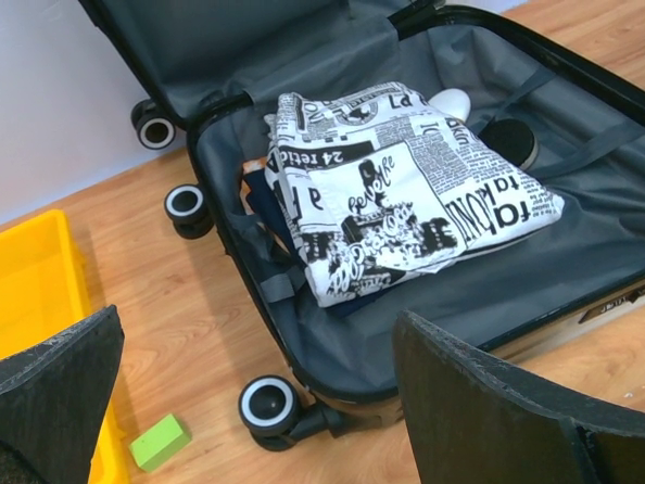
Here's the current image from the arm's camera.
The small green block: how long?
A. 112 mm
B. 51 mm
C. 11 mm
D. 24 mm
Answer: B
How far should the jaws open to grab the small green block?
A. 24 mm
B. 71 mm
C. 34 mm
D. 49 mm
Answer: C
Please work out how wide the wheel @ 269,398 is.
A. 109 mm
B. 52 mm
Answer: B
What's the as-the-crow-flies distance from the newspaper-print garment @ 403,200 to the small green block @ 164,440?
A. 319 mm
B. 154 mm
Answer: A
